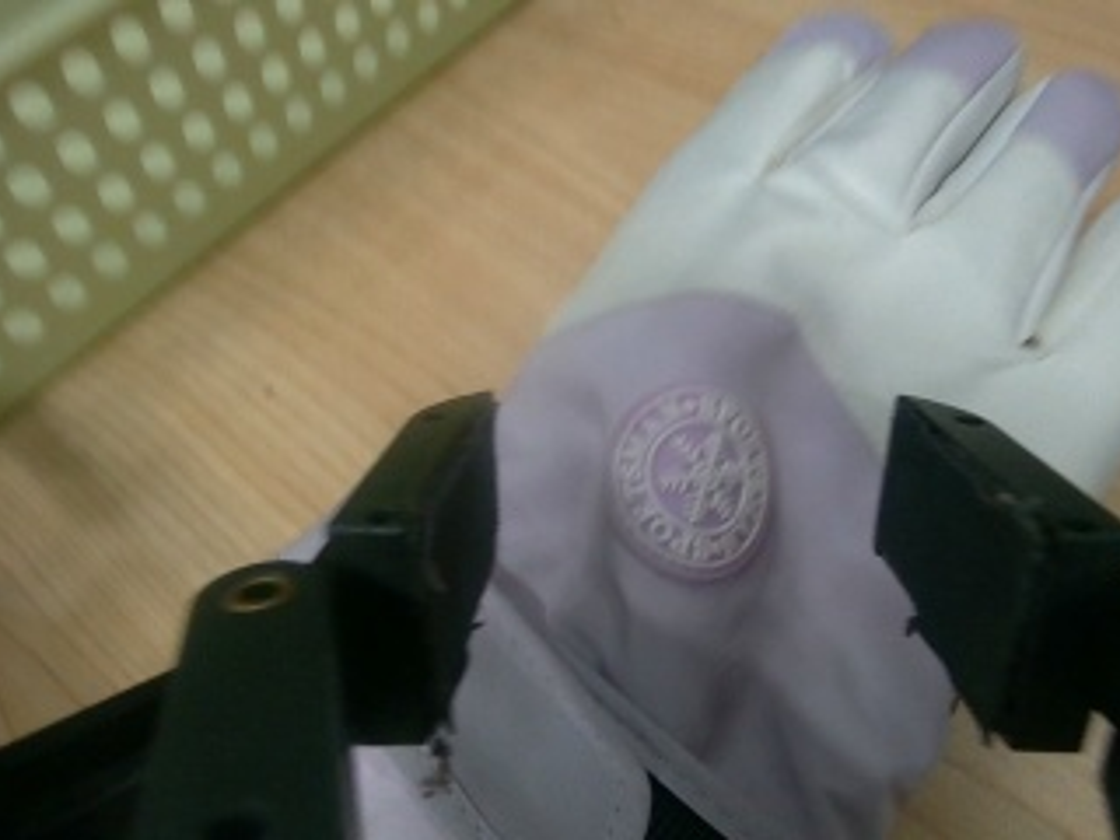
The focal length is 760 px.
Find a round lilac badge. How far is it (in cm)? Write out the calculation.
Pixel: (691, 460)
Edges: (691, 386), (691, 575)
Size in the image = 575 − 386 = 189 px
Real size ≈ 2.9 cm
Depth = focal length × real size ÷ size in the image = 760 × 2.9 ÷ 189 = 11.7 cm
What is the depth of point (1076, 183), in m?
0.150
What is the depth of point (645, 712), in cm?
11.1
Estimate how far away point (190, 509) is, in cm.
20.9
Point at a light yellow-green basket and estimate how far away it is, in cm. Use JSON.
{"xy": [99, 124], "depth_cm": 20.3}
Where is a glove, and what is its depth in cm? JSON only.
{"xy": [848, 264], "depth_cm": 13.8}
